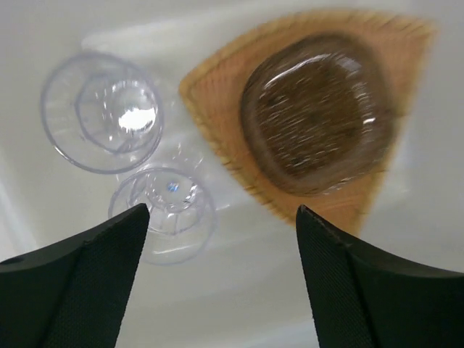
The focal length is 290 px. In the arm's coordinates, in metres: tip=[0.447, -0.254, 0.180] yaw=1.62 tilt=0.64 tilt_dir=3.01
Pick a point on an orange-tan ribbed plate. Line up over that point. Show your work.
Orange-tan ribbed plate: at (400, 39)
Where the gripper would land: (207, 155)
Gap right in the image ~ 0.177 m
Gap up in the image ~ 0.111 m
Image right, in the arm's axes = (cos(yaw), sin(yaw)) = (cos(1.62), sin(1.62)) = (-0.049, 0.999)
Image up, in the arm's axes = (-sin(yaw), cos(yaw)) = (-0.999, -0.049)
Move = gap right * image right + gap up * image up = 0.177 * (-0.049, 0.999) + 0.111 * (-0.999, -0.049) = (-0.120, 0.171) m
Goal = tip + move = (0.447, -0.254) + (-0.120, 0.171) = (0.327, -0.083) m
Distance to move = sqrt((-0.120)**2 + 0.171**2) = 0.209 m
Lined up already (within 0.02 m)? 0.209 >= 0.02, so no
